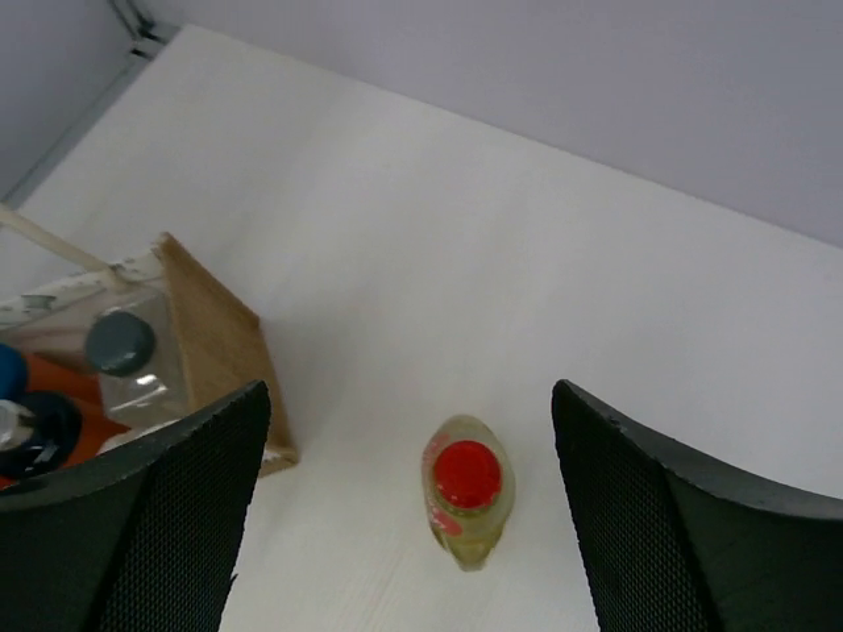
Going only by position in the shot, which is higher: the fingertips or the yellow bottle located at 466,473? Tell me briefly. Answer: In the shot, the fingertips appear higher than the yellow bottle located at 466,473.
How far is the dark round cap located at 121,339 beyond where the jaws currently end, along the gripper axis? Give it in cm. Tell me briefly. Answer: 9.4 cm in the pointing direction.
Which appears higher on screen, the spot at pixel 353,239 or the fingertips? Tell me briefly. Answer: In the picture, the spot at pixel 353,239 appears higher than the fingertips.
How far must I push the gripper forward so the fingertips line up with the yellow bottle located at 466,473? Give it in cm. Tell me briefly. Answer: 1.1 cm more.
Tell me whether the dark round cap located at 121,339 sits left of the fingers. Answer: yep
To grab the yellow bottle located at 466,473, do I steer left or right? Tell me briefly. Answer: Confirmed: right.
